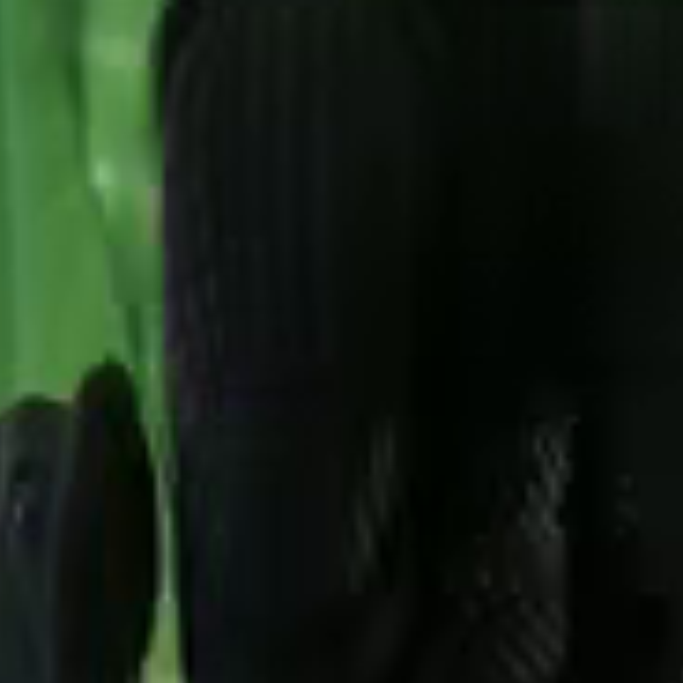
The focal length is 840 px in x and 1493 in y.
- distance from camera to the surface at (144, 256): 1.31 m.
- depth at the surface at (40, 115): 1.25 m.
- the surface at (48, 345) depth (from camera): 1.32 m.
- the surface at (85, 63) depth from viewpoint: 1.25 m.
